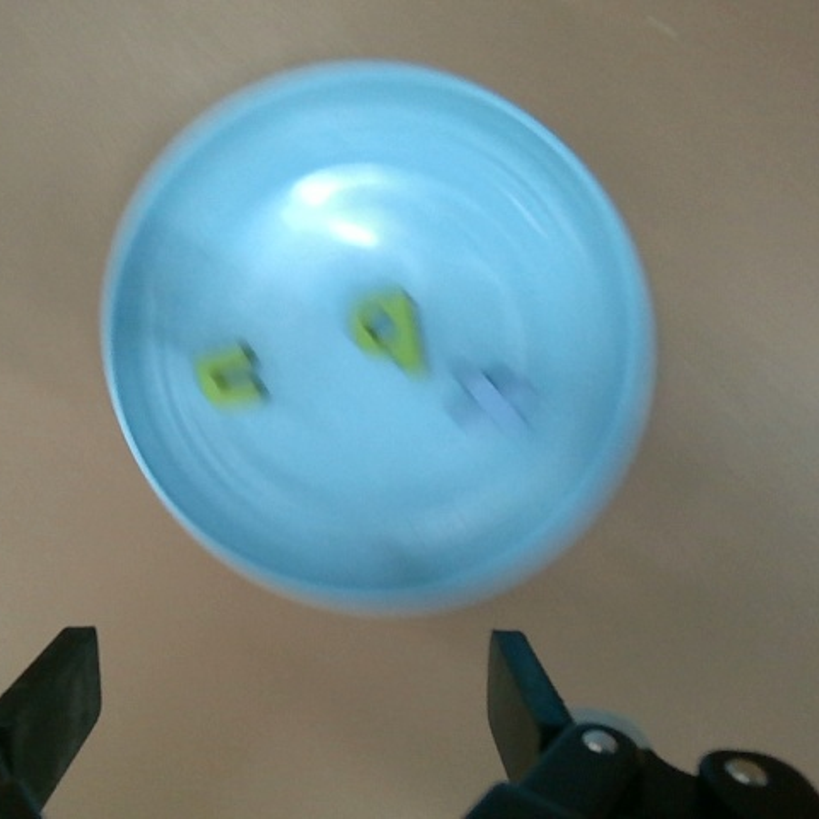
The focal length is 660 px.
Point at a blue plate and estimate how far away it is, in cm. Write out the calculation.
Pixel: (562, 512)
Endpoints: (103, 336), (652, 336)
Size in the image = 652 - 103 = 549 px
True size ≈ 20.0 cm
Distance = focal length * true size / size in the image = 660 * 20.0 / 549 = 24.0 cm
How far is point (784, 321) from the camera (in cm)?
23.9
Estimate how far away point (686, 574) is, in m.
0.270
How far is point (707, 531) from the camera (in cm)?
26.4
